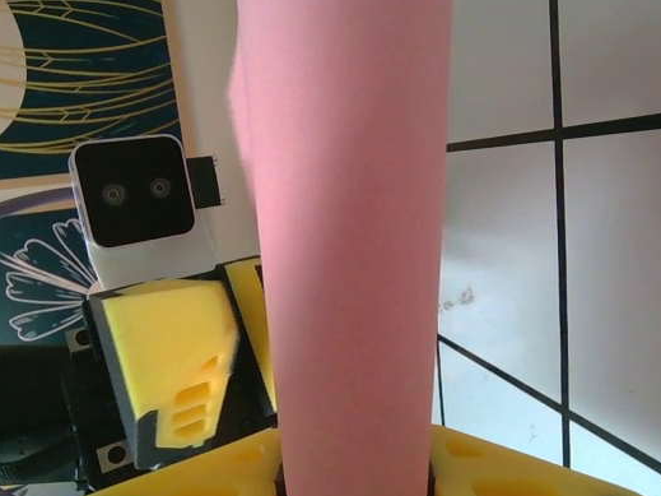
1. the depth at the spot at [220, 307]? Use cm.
I'd estimate 13.5 centimeters.
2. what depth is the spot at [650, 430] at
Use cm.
Its depth is about 14.5 centimeters.
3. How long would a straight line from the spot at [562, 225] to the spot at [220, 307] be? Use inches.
Close to 4.6 inches.
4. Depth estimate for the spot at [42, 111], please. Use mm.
Close to 611 millimeters.
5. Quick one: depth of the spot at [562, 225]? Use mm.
Close to 170 millimeters.
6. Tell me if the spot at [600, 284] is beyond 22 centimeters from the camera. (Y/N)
N
